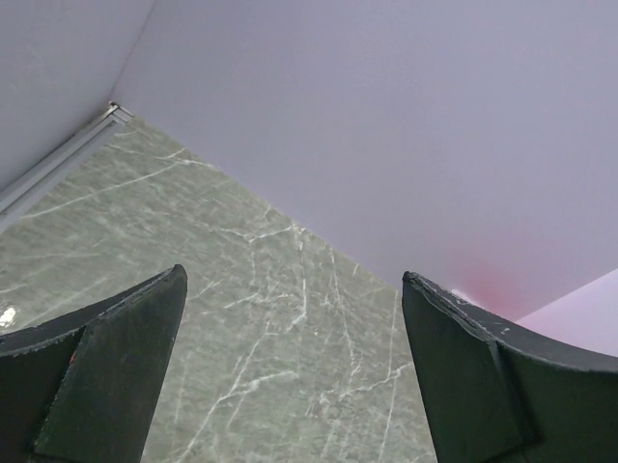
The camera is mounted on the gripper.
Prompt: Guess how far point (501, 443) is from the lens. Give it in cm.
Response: 7.4

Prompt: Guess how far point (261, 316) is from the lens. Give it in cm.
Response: 66.2

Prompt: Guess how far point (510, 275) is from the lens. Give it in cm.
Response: 100.3

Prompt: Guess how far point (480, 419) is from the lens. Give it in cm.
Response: 8.2

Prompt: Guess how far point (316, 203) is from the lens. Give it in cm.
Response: 89.4

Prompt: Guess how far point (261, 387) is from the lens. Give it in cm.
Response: 57.3

